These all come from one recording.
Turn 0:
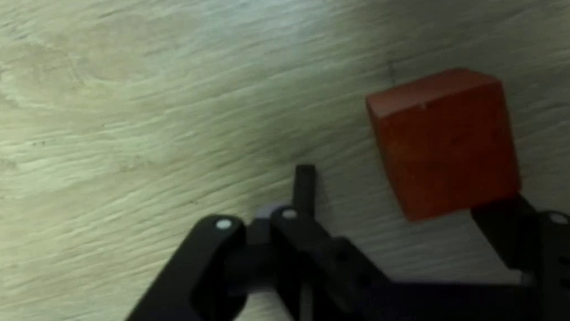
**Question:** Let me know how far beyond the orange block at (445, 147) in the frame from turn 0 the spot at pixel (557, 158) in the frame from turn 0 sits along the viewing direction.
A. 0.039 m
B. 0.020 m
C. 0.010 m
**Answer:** A. 0.039 m

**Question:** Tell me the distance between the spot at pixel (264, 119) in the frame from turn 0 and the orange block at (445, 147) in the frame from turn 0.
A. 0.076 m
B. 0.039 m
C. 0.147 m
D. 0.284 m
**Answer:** A. 0.076 m

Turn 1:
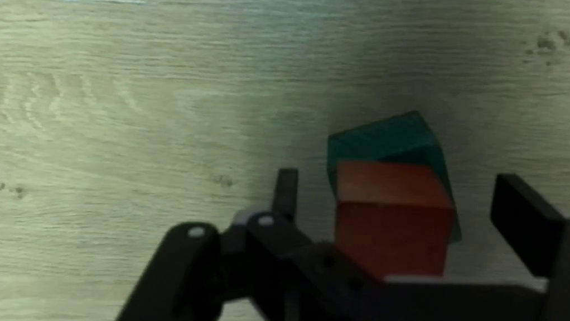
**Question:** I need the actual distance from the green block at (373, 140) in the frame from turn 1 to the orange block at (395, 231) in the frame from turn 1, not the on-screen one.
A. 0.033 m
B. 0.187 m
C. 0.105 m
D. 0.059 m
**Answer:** D. 0.059 m

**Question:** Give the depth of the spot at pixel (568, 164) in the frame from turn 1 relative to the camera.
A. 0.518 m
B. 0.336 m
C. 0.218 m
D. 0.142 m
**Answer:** C. 0.218 m

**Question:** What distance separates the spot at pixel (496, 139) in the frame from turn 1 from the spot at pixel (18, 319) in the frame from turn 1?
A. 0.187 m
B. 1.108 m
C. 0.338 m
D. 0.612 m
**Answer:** C. 0.338 m

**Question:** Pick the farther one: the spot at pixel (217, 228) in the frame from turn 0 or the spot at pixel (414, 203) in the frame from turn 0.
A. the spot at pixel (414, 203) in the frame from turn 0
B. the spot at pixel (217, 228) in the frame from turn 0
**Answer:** A. the spot at pixel (414, 203) in the frame from turn 0

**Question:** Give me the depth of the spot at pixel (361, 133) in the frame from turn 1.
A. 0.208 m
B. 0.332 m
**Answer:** A. 0.208 m

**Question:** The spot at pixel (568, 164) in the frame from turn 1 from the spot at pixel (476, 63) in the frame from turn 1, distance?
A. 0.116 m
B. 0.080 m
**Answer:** B. 0.080 m

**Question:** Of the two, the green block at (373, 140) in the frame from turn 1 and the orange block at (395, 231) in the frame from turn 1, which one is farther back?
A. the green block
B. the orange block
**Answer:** A. the green block

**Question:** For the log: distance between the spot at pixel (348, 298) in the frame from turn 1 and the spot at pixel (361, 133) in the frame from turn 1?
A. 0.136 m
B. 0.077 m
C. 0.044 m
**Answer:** A. 0.136 m

